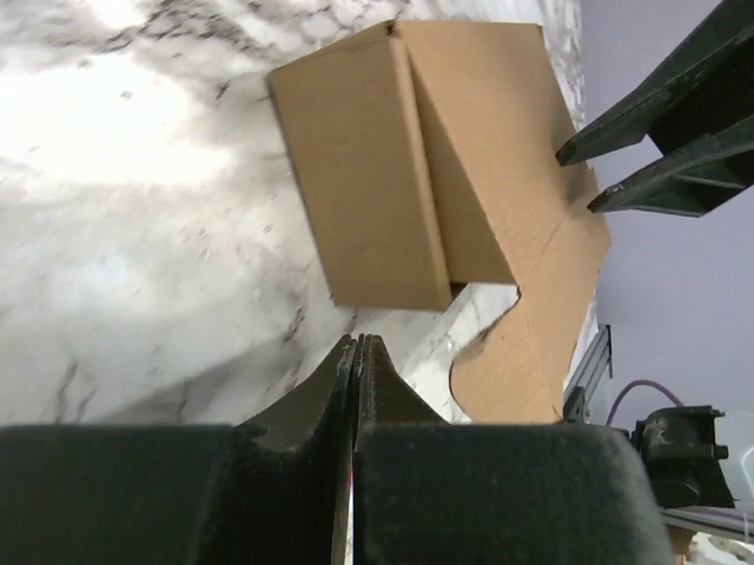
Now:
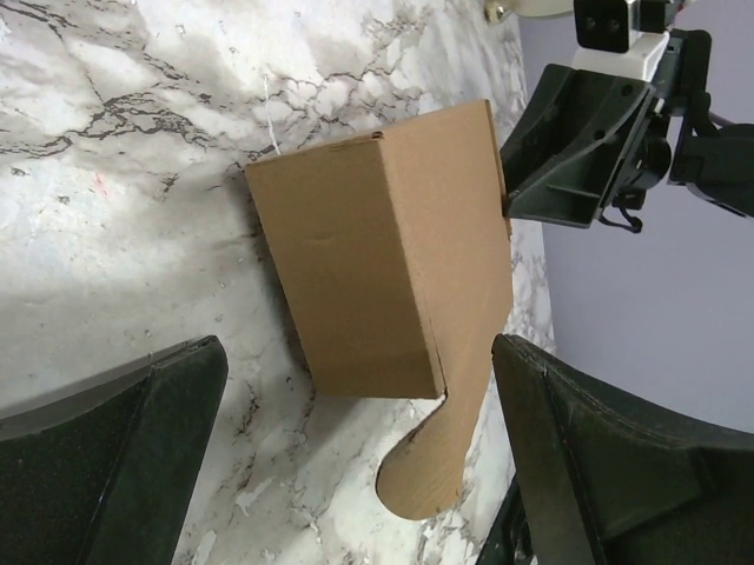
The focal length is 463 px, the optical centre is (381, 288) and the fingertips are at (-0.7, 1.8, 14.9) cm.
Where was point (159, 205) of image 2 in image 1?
[212, 110]
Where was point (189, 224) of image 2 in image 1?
[240, 132]
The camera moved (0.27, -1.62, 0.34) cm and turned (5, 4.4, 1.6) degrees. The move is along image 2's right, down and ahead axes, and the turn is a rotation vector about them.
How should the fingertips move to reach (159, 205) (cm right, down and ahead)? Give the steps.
In image 1: (212, 110)
Lens distortion: small
Corrected for the turn = (212, 110) rotated by (-5, -4.4, -1.6) degrees = (172, 155)
Disparity in y = 155 - 205 = -50 px
Pixels from centre = 155 - 288 = -133 px
Depth = (focal length * move down - pixels from centre * move ahead) / disparity = (463 * (-1.62) - (-133) * 0.34) / (-50) = (-750.06 - (-45.22)) / (-50) = -704.84 / (-50) = 14.1 cm
Right of the camera = (x - centre x) * depth / focal length = (159 - 381) * 14.1 / 463 = -6.8 cm
Down from the camera = (y - centre y) * depth / focal length = (205 - 288) * 14.1 / 463 = -2.5 cm
Offset = (right, down, depth) - fingertips = (-6.8, -2.5, 14.1) - (-0.7, 1.8, 14.9) = (-6.1, -4.3, -0.8) cm
Between the fingers? no
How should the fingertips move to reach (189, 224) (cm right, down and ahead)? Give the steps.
In image 1: (240, 132)
Lens distortion: small
Corrected for the turn = (240, 132) rotated by (-5, -4.4, -1.6) degrees = (200, 177)
Disparity in y = 177 - 224 = -47 px
Pixels from centre = 177 - 288 = -111 px
Depth = (focal length * move down - pixels from centre * move ahead) / disparity = (463 * (-1.62) - (-111) * 0.34) / (-47) = (-750.06 - (-37.74)) / (-47) = -712.32 / (-47) = 15.2 cm
Right of the camera = (x - centre x) * depth / focal length = (189 - 381) * 15.2 / 463 = -6.3 cm
Down from the camera = (y - centre y) * depth / focal length = (224 - 288) * 15.2 / 463 = -2.1 cm
Offset = (right, down, depth) - fingertips = (-6.3, -2.1, 15.2) - (-0.7, 1.8, 14.9) = (-5.6, -3.9, 0.3) cm
Between the fingers? no
